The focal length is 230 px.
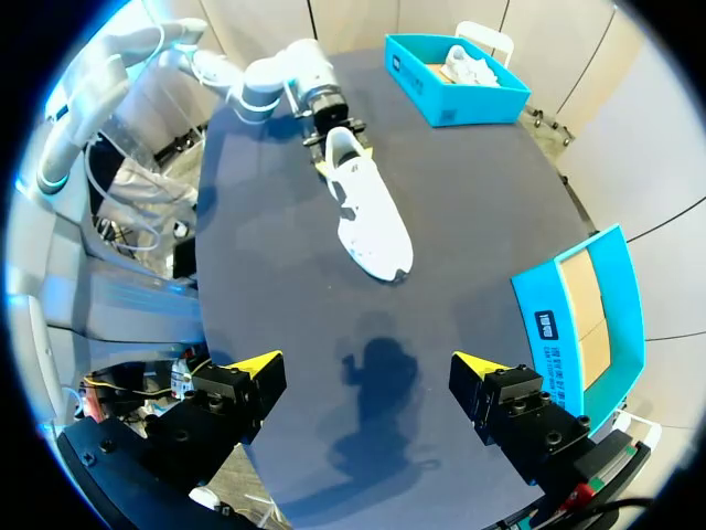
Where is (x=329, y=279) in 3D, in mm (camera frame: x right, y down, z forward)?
(-71, 15, 418)

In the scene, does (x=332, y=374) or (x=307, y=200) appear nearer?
(x=332, y=374)

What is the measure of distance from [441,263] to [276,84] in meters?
0.507

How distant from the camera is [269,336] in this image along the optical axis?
0.399m

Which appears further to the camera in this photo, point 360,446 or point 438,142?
point 438,142

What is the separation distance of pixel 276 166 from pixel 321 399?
513 mm

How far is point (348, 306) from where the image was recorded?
16.01 inches

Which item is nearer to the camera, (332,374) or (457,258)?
(332,374)

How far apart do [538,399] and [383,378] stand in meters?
0.347

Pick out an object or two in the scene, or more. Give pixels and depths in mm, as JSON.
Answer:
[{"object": "shoe", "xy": [370, 210], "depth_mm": 359}]

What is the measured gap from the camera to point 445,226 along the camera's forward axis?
0.433 meters

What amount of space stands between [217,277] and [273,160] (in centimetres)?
30.5

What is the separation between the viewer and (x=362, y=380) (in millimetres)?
377

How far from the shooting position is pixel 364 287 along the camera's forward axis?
41.3cm

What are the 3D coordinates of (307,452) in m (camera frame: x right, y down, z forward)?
(-0.121, 0.356, 0.345)

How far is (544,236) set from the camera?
0.421 meters

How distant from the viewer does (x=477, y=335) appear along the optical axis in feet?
1.265

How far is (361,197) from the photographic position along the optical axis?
1.183 feet
